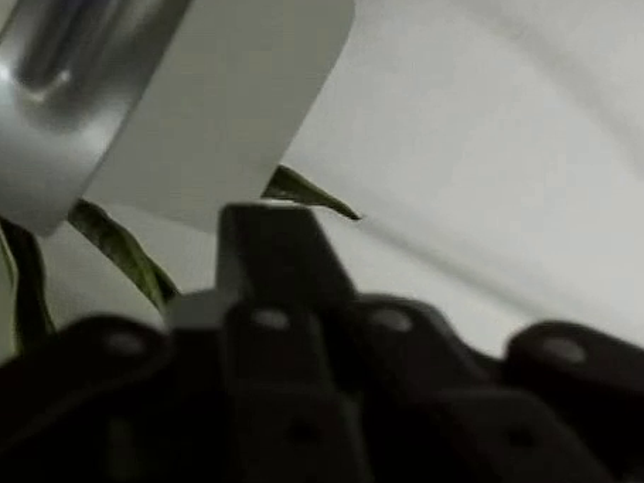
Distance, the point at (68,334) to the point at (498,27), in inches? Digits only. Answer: 25.1
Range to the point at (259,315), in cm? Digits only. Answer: 13.1
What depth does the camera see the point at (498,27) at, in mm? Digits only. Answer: 721
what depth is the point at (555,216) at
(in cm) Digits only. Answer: 76.5
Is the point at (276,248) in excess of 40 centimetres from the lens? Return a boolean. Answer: false
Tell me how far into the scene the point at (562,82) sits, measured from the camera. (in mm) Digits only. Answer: 716
